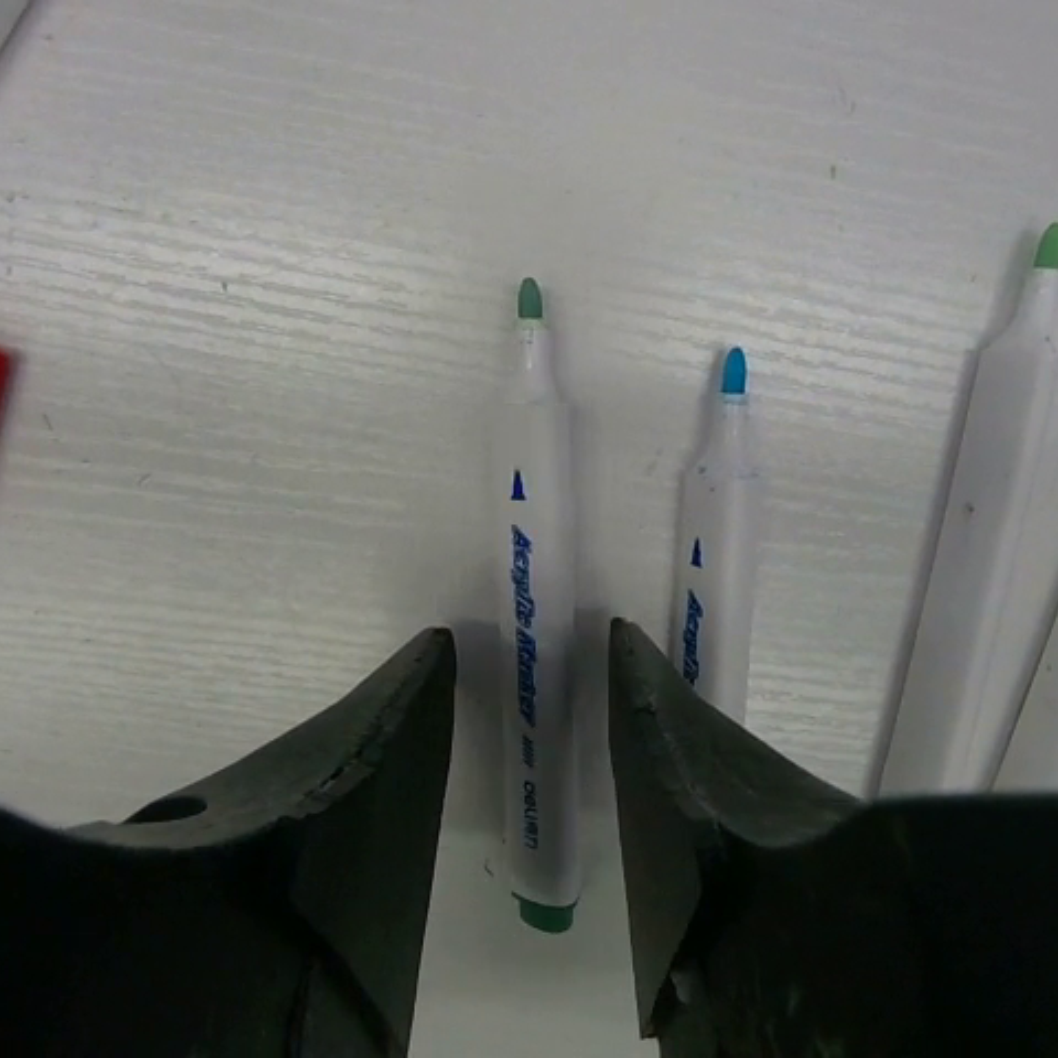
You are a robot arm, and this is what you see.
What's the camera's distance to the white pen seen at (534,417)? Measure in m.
approximately 0.145 m
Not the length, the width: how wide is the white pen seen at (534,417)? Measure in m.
approximately 0.013 m
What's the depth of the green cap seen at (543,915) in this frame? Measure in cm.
approximately 15.8 cm
